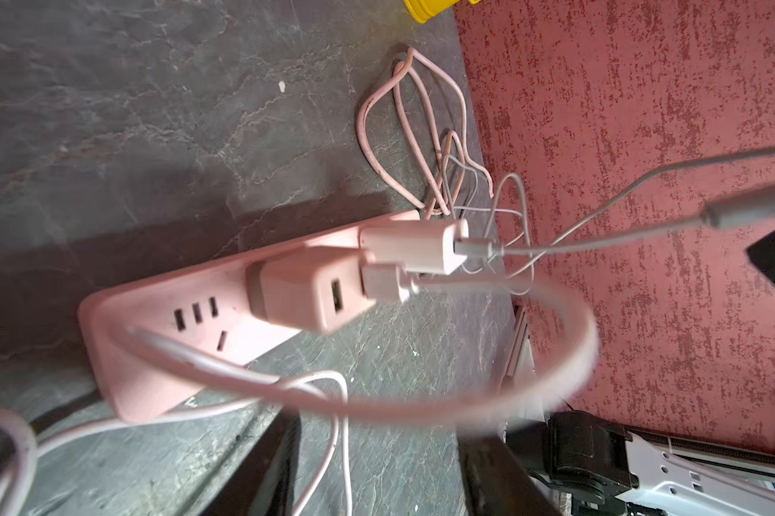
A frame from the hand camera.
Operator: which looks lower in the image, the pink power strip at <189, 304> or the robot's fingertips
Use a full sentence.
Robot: In the image, the robot's fingertips appear lower than the pink power strip at <189, 304>.
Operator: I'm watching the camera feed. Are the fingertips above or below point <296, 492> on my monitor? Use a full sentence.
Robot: In the image, the fingertips are above point <296, 492>.
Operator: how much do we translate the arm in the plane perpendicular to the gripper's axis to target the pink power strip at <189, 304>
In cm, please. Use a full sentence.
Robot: To aim the arm at the pink power strip at <189, 304>, jog it 7 centimeters left and 2 centimeters up.
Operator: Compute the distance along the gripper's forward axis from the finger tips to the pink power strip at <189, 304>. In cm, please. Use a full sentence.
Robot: In the pointing direction, the distance still to close between the jaws and the pink power strip at <189, 304> is 3 centimeters.
